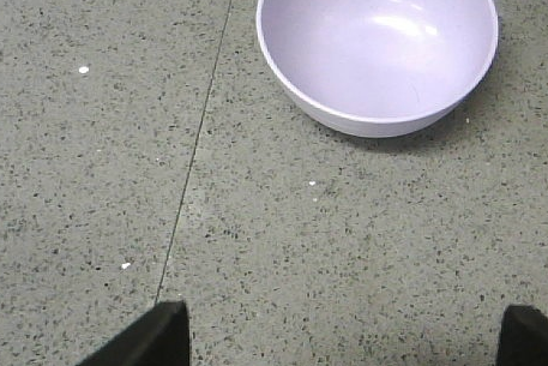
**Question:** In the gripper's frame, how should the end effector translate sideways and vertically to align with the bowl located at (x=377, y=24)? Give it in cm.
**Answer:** right by 2.2 cm / up by 3.8 cm

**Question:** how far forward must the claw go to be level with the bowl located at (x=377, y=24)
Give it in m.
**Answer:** 0.294 m

